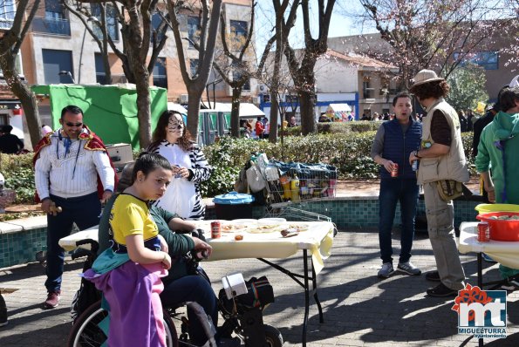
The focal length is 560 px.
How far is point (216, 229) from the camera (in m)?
4.406
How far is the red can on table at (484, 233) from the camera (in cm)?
389.8
